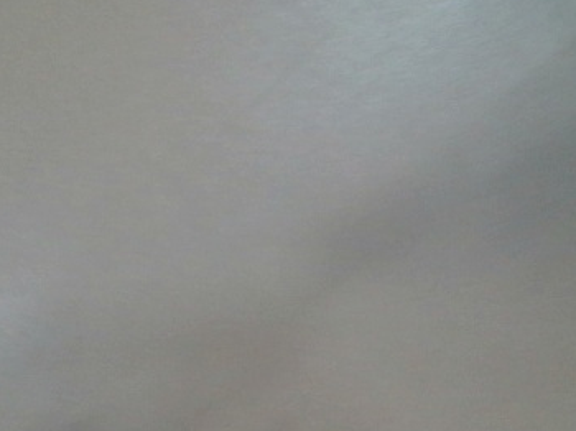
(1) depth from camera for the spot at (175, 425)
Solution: 29.4 cm.
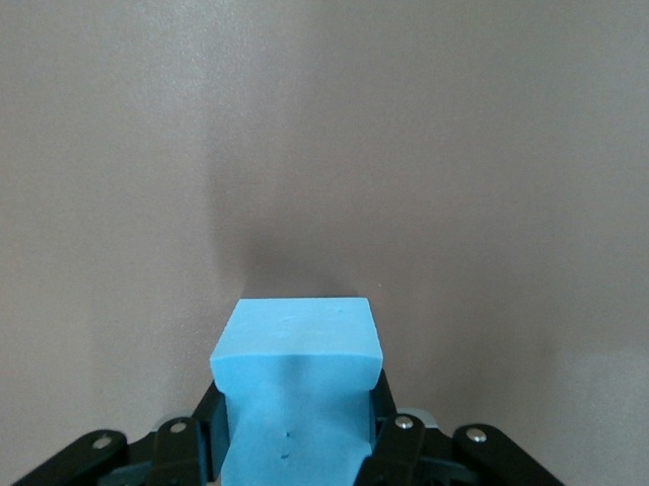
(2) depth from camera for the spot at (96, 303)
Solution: 18.3 cm.
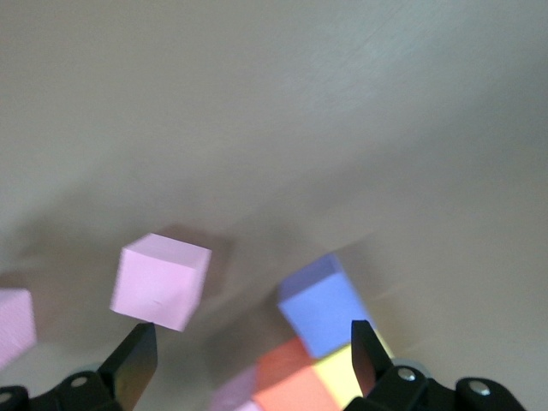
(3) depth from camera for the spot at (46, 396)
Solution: 10.5 cm.
